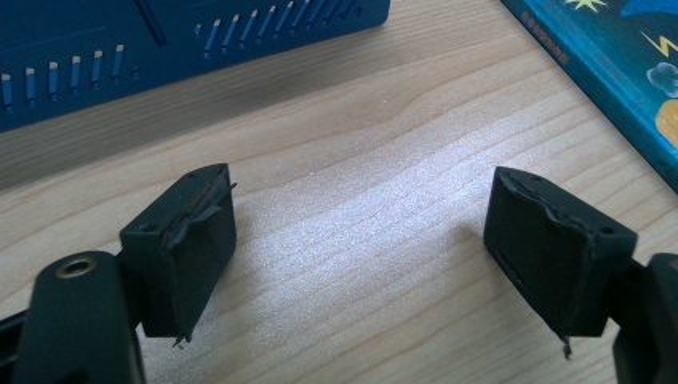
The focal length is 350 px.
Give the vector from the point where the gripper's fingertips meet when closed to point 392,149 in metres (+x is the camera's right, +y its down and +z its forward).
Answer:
(0.014, -0.010, 0.011)

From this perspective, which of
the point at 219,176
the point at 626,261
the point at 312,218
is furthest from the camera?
the point at 312,218

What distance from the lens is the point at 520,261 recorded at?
0.082 m

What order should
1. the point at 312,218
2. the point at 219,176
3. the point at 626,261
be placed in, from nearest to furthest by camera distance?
1. the point at 626,261
2. the point at 219,176
3. the point at 312,218

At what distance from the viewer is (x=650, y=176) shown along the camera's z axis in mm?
117

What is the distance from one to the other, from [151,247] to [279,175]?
5.5 centimetres

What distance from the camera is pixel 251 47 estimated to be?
0.128 metres

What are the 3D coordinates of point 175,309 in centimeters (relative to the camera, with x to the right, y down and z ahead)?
(-3.1, 2.2, 6.6)

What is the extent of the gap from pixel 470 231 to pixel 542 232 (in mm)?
34

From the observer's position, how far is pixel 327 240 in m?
0.104

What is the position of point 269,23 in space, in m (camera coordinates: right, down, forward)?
(-0.025, -0.060, 0.122)

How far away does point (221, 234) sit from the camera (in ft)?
0.277

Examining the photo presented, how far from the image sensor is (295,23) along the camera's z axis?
0.127 m

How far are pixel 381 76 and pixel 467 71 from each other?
0.034 meters

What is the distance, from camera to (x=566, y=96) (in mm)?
130

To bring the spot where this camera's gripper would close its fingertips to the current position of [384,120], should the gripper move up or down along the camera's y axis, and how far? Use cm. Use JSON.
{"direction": "up", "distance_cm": 2.1}

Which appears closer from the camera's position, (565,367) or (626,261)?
(626,261)

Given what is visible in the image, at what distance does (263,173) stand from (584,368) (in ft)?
0.351

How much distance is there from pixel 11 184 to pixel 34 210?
0.013m

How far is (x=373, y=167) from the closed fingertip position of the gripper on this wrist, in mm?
11

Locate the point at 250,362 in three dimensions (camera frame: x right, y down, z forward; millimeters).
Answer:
(-23, 44, 90)

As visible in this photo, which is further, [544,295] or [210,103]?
[210,103]

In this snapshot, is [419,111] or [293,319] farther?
[419,111]

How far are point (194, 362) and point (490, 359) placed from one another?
78 mm

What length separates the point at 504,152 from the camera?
11.9cm

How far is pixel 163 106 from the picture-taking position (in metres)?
0.123

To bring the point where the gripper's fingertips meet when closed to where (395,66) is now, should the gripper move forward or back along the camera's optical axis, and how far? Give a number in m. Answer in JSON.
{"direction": "forward", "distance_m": 0.026}
